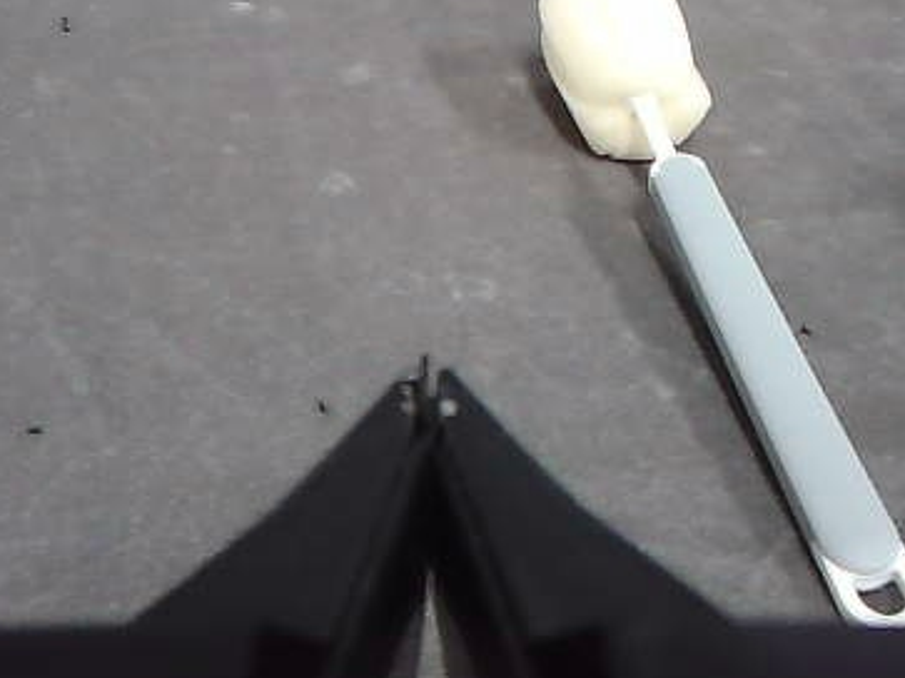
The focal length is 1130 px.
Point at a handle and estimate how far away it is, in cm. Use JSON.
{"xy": [853, 539], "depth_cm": 25.8}
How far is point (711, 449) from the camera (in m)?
0.293
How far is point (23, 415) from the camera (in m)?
0.291
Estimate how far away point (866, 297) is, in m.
0.354
